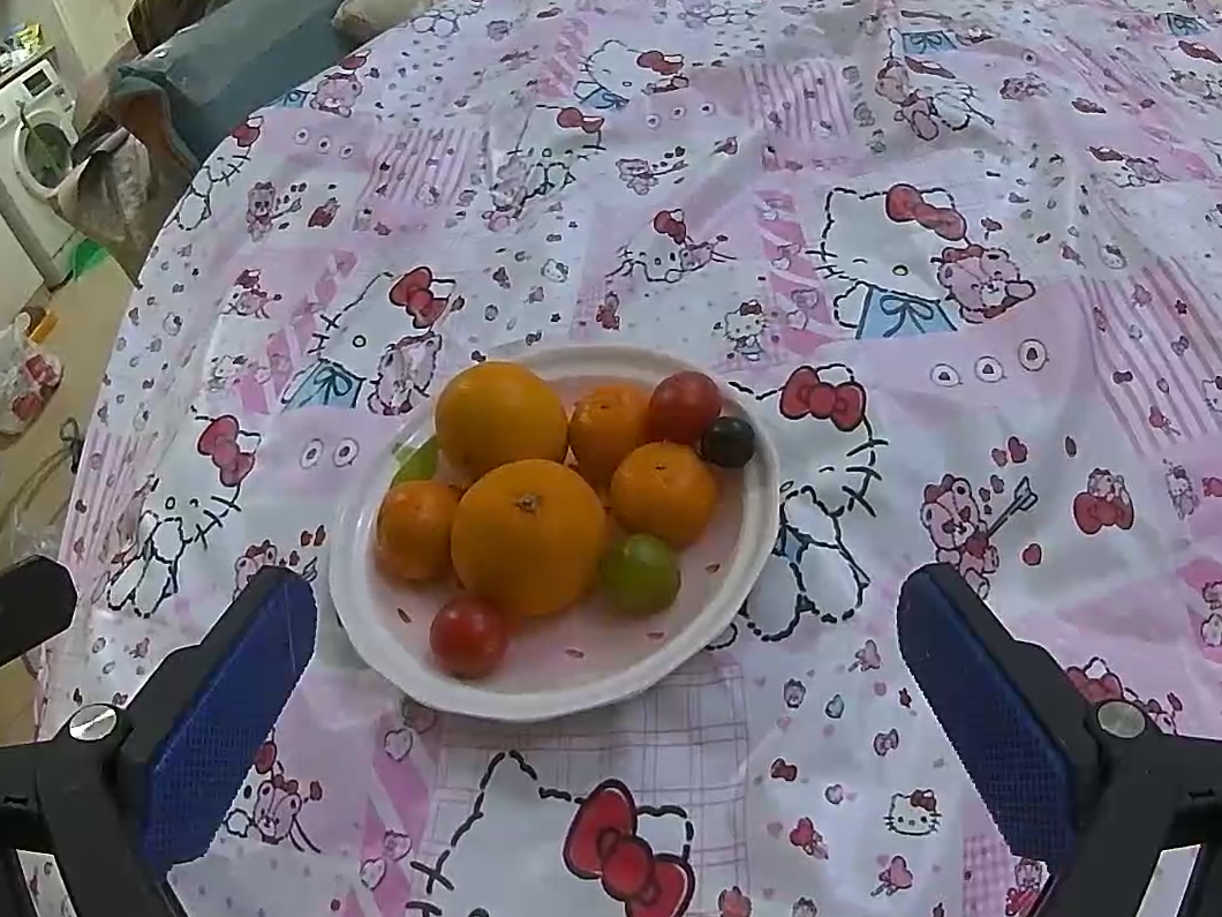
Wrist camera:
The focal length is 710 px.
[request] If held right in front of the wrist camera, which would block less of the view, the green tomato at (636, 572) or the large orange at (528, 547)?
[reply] the green tomato
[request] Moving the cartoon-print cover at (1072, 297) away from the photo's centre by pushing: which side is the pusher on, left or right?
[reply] left
